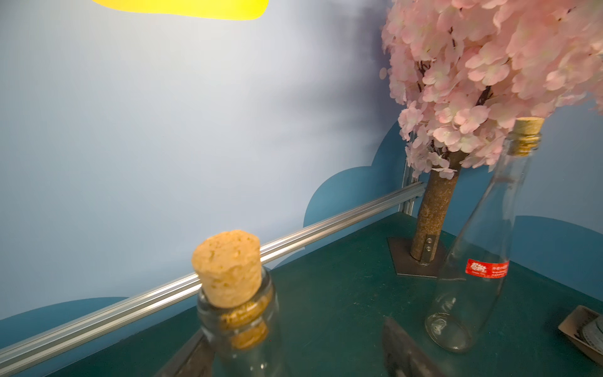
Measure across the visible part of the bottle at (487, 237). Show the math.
Actual size: about 33.8 cm
Endpoints: (443, 348), (535, 117)
Apparent size = sqrt((535 - 443)^2 + (348 - 117)^2) = 249 px
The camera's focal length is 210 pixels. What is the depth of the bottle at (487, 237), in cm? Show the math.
Distance = focal length * actual size / apparent size = 210 * 33.8 / 249 = 28.5 cm
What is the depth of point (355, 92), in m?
0.51
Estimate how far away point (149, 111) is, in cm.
33.2
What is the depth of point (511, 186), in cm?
24.6
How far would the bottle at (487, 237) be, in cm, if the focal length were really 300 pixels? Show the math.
Distance = focal length * actual size / apparent size = 300 * 33.8 / 249 = 40.7 cm
